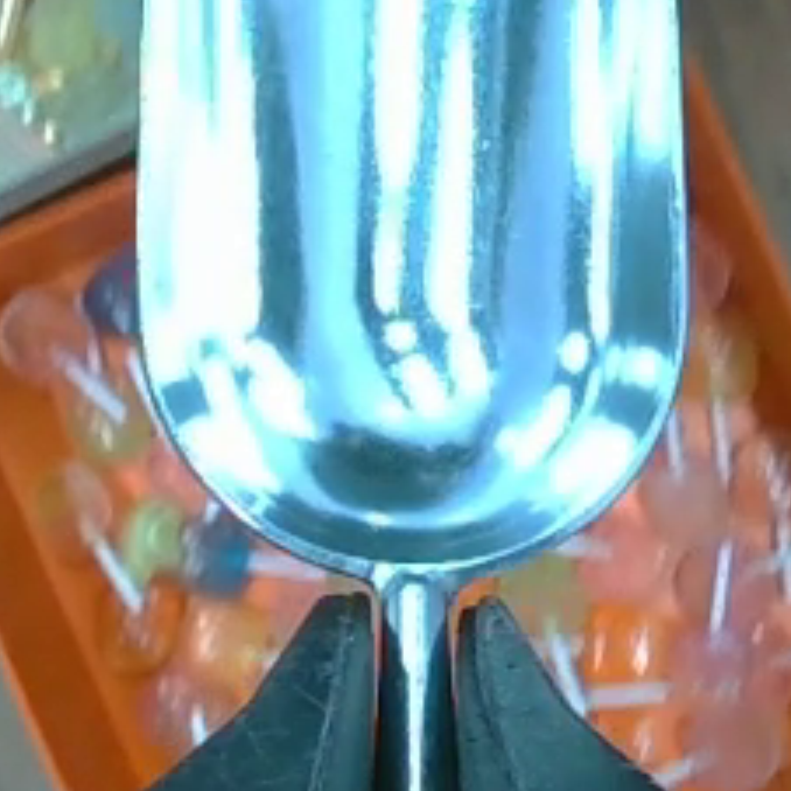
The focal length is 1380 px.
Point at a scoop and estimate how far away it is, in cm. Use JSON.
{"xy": [414, 295], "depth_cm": 13.3}
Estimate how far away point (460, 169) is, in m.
0.132
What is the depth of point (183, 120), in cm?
13.4
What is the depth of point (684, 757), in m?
0.330
